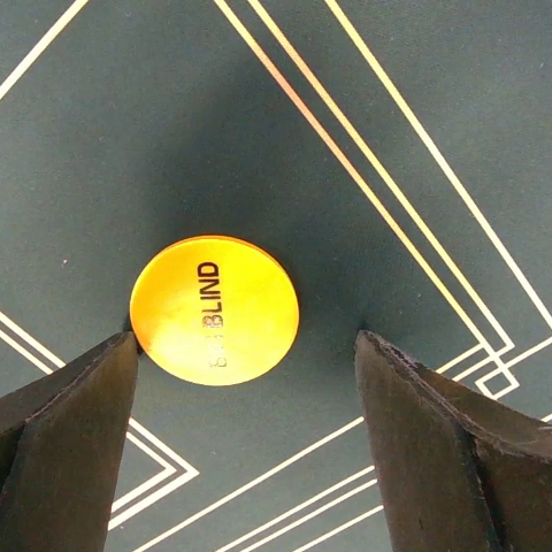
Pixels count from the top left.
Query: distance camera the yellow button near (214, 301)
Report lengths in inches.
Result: 5.5 inches.
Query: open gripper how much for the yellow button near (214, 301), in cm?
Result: 4.8 centimeters.
